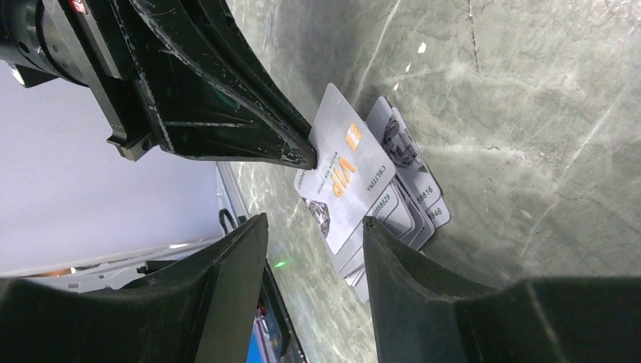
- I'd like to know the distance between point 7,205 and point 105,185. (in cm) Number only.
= 13.6
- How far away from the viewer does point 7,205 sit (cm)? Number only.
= 52.7
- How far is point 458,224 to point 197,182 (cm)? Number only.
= 63.6
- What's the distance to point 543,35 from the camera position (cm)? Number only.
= 8.5
